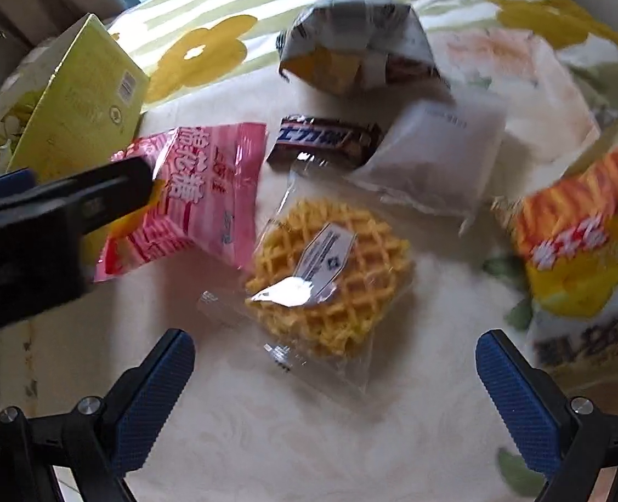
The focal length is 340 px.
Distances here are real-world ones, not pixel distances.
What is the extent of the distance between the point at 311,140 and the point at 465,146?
0.10 meters

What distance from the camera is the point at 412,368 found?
0.567 feet

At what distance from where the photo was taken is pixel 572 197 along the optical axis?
0.349ft

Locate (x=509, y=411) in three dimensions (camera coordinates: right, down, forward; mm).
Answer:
(57, 48, 77)

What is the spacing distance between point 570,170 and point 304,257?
5.85 inches

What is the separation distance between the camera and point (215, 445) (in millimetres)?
190

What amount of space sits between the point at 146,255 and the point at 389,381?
0.17 meters

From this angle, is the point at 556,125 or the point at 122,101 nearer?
the point at 556,125

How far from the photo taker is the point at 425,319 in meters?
0.18

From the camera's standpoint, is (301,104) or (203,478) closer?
(203,478)

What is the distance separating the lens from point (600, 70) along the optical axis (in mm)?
293

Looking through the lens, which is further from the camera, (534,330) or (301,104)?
(301,104)

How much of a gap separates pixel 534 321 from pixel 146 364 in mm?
146

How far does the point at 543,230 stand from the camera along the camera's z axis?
11.5 centimetres

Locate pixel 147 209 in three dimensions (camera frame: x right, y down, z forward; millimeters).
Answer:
(-97, -24, 184)

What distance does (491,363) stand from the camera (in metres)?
0.09

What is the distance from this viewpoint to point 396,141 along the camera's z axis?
0.604ft
